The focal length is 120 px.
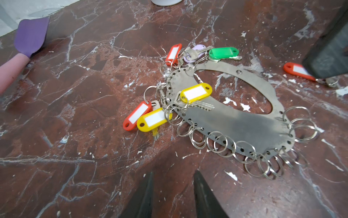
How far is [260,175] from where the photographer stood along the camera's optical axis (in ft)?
0.424

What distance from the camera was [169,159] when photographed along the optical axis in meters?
0.144

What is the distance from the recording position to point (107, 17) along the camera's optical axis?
0.291 m

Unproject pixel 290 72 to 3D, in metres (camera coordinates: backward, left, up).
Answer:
(-0.177, -0.169, 0.048)

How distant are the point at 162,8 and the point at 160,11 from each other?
0.011m

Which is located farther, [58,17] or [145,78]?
[58,17]

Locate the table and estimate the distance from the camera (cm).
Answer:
(75,113), 18.5 cm

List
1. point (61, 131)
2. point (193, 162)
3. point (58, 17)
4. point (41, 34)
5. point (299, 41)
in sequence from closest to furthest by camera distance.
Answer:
point (193, 162) < point (61, 131) < point (299, 41) < point (41, 34) < point (58, 17)

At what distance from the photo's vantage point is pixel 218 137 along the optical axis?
0.148 meters

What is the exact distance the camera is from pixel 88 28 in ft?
0.914

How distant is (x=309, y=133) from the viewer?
14.3 cm

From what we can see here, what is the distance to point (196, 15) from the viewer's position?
0.263 metres

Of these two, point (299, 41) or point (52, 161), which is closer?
point (52, 161)

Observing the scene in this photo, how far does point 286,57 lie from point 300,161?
0.485ft

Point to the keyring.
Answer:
(235, 121)

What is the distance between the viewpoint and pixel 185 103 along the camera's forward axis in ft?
0.542

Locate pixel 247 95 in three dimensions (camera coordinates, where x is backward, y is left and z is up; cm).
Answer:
(-17.0, -10.3, 1.6)

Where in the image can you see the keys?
[195, 92]

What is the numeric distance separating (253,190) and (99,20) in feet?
1.351

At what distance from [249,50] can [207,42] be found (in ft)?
0.235
